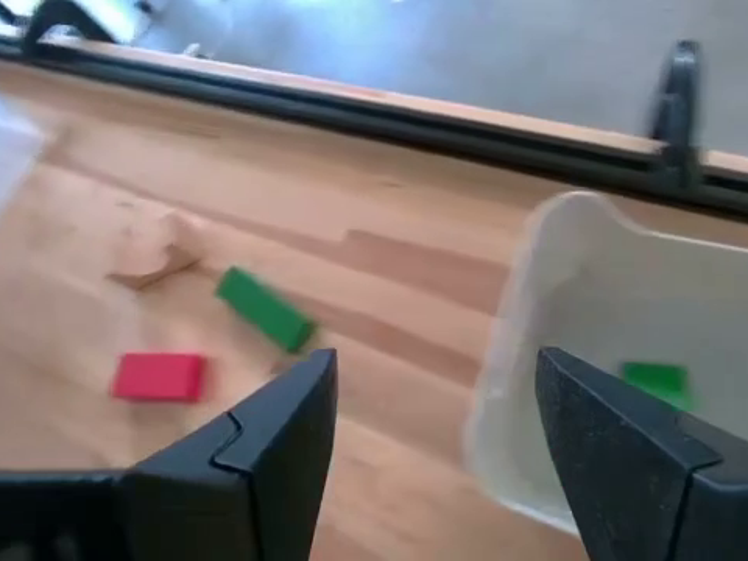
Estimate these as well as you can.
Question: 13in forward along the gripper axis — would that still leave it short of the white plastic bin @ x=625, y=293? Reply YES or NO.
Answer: NO

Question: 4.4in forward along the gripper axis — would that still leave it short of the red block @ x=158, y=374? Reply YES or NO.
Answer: YES

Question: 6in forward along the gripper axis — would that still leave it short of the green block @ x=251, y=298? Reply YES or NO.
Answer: YES

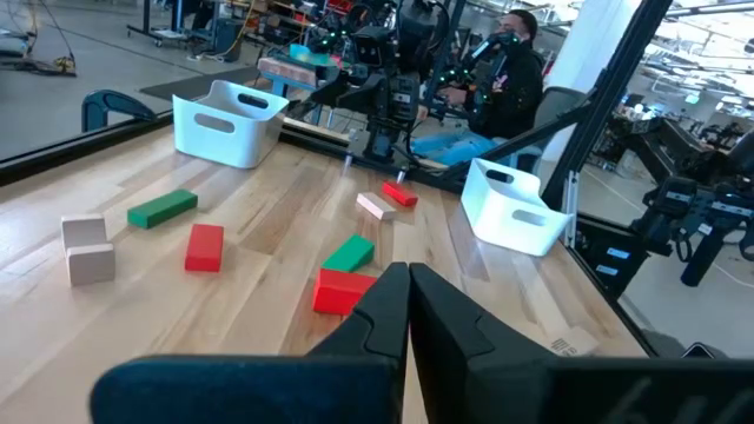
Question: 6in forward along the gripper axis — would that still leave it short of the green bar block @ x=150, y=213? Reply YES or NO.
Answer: YES

